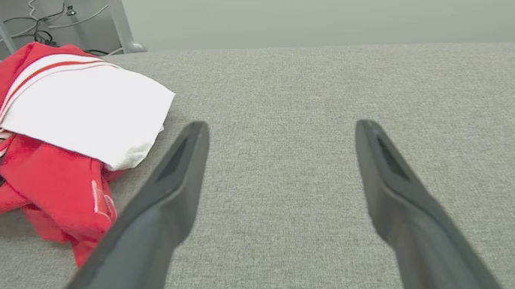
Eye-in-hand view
Query: Estimate the width of the white sleeve cloth at x=91, y=109: is it below 0.06 m?
Result: No
Query: Move the white sleeve cloth at x=91, y=109, not the camera: which way, horizontally, gets it centred in the image?
Result: right
